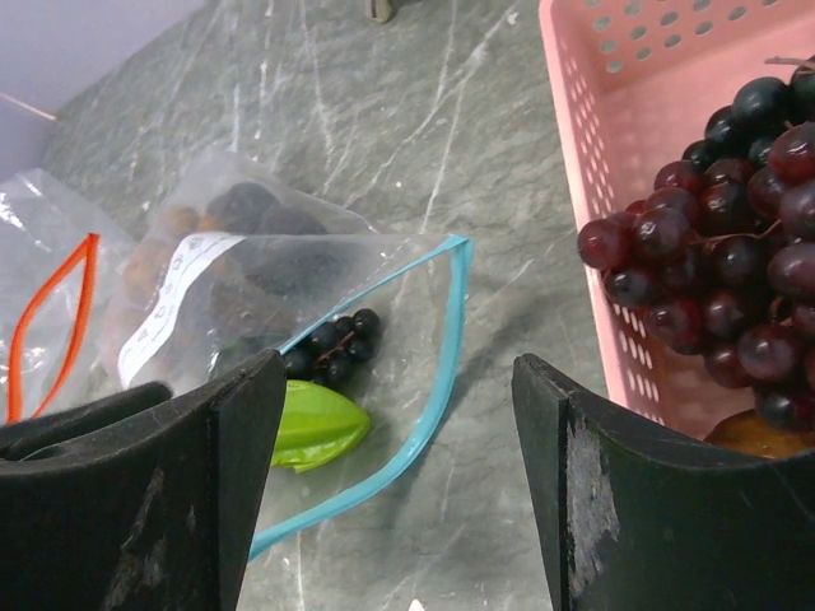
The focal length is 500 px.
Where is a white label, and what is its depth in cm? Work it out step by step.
Position in the image: (199, 248)
Endpoints: (117, 366), (217, 233)
Span in pixels = sqrt((217 - 117)^2 + (366 - 233)^2) = 166 px
Real span ≈ 10.1 cm
Depth = focal length * real span / span in pixels = 500 * 10.1 / 166 = 30.4 cm
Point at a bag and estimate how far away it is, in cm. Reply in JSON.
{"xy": [245, 264], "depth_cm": 29.2}
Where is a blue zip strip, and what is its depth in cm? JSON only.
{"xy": [460, 247], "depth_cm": 28.5}
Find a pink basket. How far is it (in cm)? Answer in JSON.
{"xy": [641, 69], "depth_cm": 27.5}
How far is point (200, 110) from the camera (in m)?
0.551
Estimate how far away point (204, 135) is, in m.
0.534
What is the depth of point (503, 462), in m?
0.273
